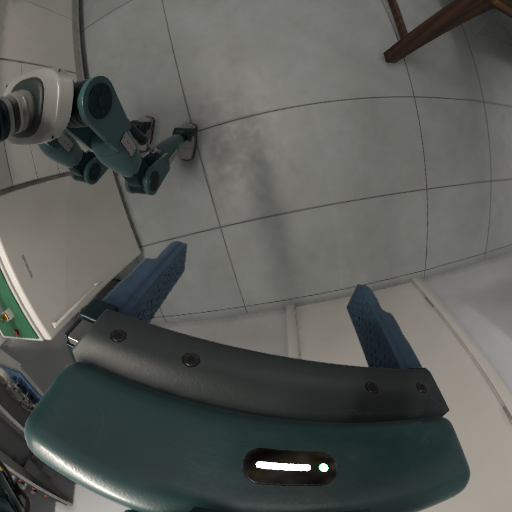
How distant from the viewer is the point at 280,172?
116.6 cm

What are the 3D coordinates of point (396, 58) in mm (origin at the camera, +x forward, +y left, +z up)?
(781, -697, 979)

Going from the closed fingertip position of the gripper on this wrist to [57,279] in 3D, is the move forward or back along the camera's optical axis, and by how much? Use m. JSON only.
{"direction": "forward", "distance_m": 0.574}

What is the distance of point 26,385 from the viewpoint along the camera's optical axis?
0.551 m

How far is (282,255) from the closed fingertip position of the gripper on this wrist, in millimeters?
1205

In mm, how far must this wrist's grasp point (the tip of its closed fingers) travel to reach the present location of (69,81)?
540

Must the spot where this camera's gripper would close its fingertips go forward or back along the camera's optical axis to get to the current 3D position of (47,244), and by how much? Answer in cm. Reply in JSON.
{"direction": "forward", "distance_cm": 54.5}

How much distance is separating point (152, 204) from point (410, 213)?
1.473 meters

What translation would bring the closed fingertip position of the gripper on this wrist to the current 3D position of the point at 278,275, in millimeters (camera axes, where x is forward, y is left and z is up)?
(1250, -120, -99)

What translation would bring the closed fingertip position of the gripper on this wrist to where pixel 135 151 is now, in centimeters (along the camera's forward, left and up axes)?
(43.8, 35.2, 31.0)

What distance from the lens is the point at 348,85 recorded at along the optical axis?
0.947m

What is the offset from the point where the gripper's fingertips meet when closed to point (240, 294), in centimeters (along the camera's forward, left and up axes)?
(132.2, 10.4, -22.1)

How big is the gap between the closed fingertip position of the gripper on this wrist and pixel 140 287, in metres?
0.082

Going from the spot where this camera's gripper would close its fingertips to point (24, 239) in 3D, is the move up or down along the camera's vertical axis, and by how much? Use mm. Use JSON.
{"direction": "up", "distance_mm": 73}

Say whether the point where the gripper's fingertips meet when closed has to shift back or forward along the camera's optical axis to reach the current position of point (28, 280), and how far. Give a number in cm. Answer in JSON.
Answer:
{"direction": "forward", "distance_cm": 43.5}

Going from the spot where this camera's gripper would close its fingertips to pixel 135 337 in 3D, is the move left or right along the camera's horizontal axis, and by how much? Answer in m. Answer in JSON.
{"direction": "left", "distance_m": 0.042}

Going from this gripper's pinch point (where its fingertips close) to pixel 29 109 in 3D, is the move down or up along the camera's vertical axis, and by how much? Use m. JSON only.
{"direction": "up", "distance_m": 0.313}

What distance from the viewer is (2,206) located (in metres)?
0.492

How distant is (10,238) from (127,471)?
3.143 ft

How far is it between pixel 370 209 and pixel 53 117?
4.454 ft
